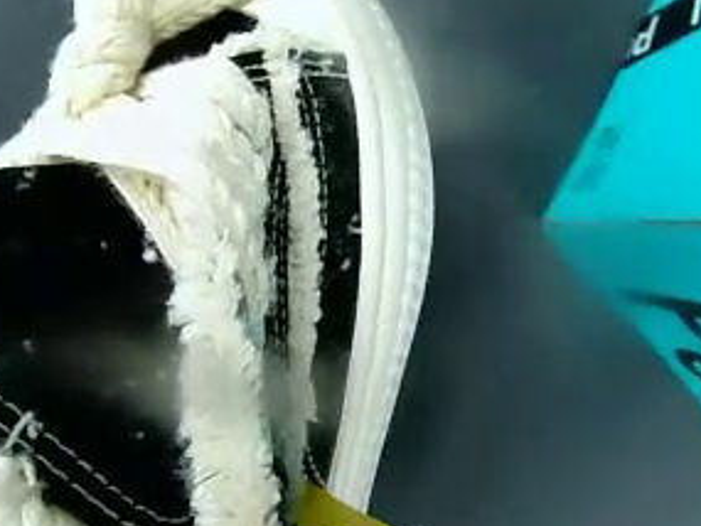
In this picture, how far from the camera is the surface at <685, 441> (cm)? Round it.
Estimated at 32 centimeters.
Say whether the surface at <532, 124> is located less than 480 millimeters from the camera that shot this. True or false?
True
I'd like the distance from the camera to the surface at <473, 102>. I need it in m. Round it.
That's 0.27 meters.
